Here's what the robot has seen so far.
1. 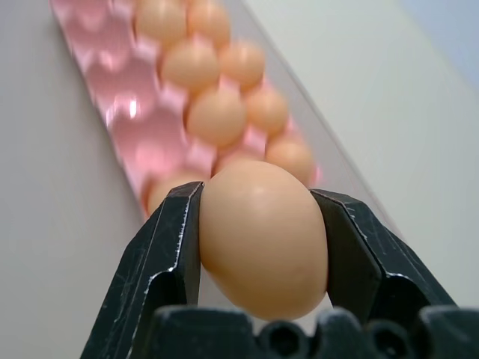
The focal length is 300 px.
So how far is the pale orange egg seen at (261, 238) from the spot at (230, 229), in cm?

0.9

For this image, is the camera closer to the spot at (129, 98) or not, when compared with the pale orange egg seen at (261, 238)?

no

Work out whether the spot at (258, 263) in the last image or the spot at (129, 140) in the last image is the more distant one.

spot at (129, 140) in the last image

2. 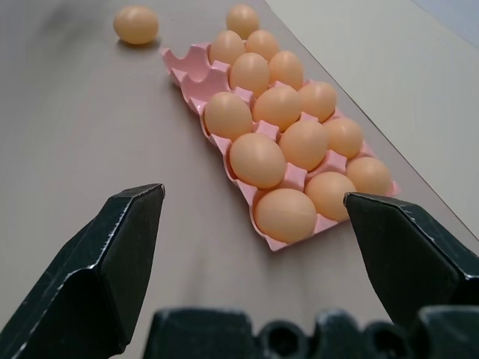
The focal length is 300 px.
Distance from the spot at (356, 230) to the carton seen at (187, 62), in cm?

27.3

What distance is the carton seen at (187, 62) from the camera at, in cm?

31.3

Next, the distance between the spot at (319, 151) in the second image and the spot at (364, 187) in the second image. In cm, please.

4.5

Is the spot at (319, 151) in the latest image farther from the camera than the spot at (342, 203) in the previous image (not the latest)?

yes

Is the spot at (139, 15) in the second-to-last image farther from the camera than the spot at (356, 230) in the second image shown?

yes

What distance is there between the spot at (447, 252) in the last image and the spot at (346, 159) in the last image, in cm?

20.1

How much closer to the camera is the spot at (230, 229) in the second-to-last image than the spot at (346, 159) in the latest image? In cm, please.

17.4

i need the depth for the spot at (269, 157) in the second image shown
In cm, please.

21.3

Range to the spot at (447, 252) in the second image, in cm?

6.0

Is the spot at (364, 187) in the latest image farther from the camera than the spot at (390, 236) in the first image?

yes

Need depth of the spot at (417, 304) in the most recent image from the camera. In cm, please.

6.7

